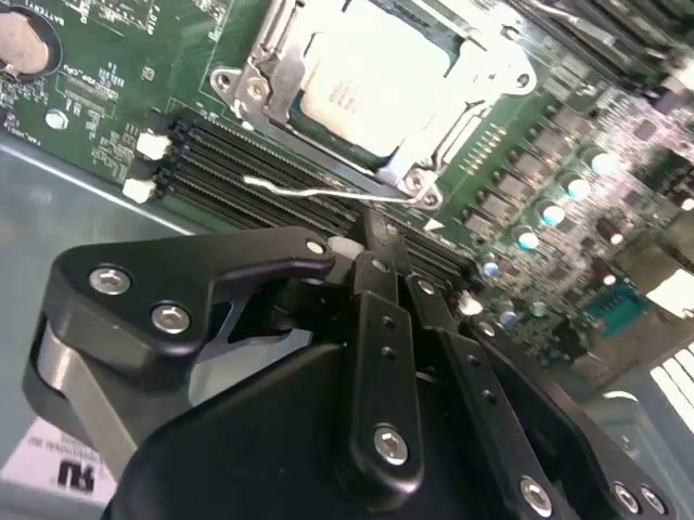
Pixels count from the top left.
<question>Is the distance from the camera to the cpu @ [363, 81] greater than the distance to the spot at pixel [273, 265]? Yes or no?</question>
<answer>Yes.</answer>
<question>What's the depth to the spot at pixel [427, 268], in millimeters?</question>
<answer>203 millimeters.</answer>
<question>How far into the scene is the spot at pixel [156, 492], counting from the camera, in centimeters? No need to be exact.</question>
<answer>5 centimeters.</answer>
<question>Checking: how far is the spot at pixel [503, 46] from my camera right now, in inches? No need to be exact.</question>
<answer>6 inches.</answer>
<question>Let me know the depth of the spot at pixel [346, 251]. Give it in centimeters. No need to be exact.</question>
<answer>13 centimeters.</answer>
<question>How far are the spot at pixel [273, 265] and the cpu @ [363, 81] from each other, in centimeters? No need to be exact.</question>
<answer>9 centimeters.</answer>
